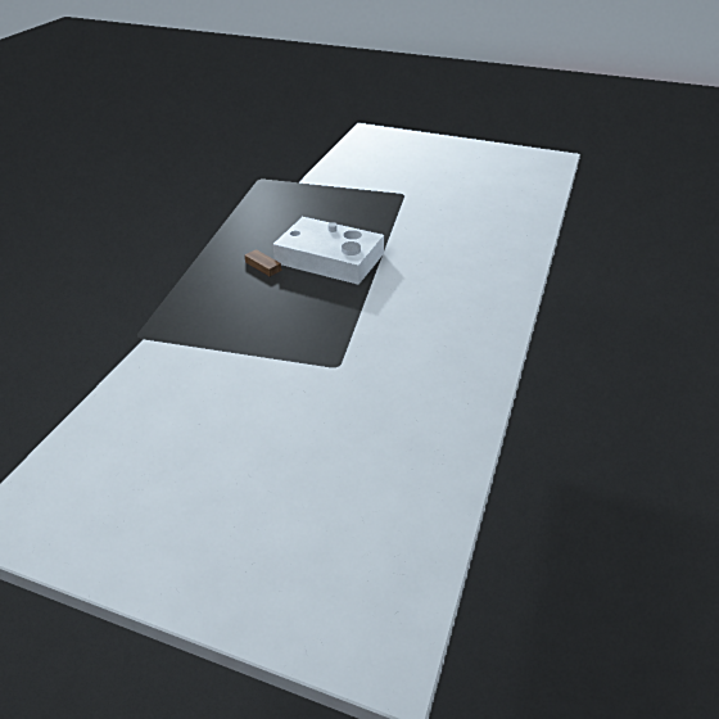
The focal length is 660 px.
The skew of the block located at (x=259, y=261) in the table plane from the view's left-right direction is 43°.
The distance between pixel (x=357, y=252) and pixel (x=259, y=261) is 167 mm.
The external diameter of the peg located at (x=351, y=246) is 32 mm.
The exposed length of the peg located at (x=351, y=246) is 8 mm.
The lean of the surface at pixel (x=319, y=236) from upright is 90°.
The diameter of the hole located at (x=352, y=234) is 32 mm.
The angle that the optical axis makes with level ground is 40°.
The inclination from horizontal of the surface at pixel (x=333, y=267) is 90°.
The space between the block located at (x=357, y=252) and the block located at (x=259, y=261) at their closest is 8 mm.
